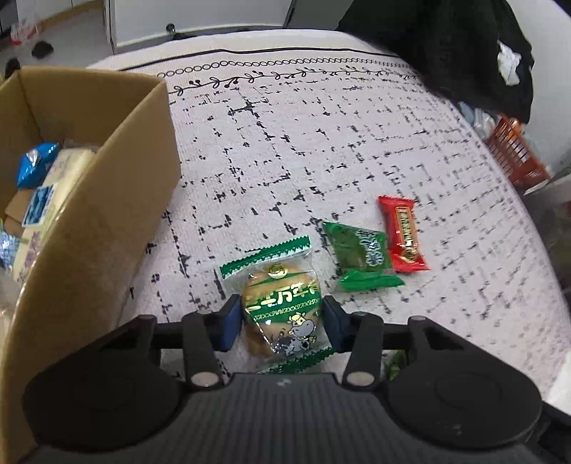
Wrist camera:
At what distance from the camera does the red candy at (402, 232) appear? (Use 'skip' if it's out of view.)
About 19.0 centimeters.

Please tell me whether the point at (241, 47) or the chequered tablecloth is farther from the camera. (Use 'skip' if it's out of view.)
skip

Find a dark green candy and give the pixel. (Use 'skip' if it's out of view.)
(360, 250)

